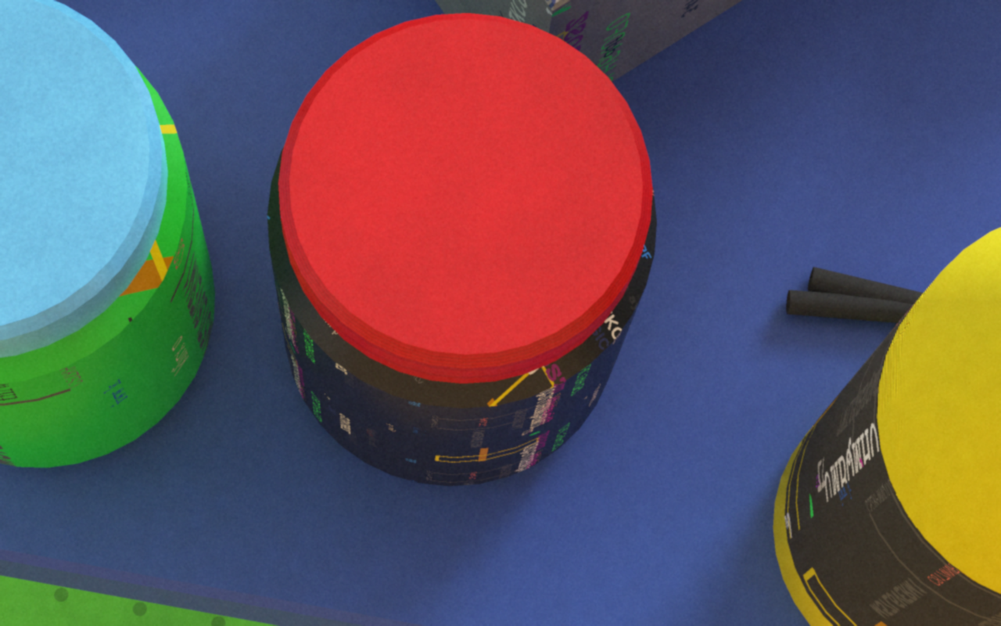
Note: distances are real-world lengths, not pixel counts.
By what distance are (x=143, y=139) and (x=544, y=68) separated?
0.073 metres

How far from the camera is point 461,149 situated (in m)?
0.400

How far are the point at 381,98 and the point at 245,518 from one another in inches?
4.63

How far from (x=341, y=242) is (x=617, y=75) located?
132 mm

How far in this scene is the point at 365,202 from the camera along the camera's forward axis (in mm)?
396

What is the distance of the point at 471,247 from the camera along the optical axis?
1.295 ft

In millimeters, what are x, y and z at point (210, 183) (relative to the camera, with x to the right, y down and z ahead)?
(-64, -29, 499)

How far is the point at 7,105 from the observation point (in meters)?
0.397

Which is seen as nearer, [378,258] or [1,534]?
[378,258]

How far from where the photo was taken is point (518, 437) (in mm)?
440

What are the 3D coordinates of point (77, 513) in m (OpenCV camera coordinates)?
(-0.090, 0.043, 0.477)

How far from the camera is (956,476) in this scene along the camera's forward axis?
0.356 metres

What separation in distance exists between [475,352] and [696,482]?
11.1 centimetres

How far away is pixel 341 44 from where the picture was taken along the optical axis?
0.509 meters

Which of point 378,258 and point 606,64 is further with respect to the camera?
point 606,64

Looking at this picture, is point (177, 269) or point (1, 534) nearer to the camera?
point (177, 269)

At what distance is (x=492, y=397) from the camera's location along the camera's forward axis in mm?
407
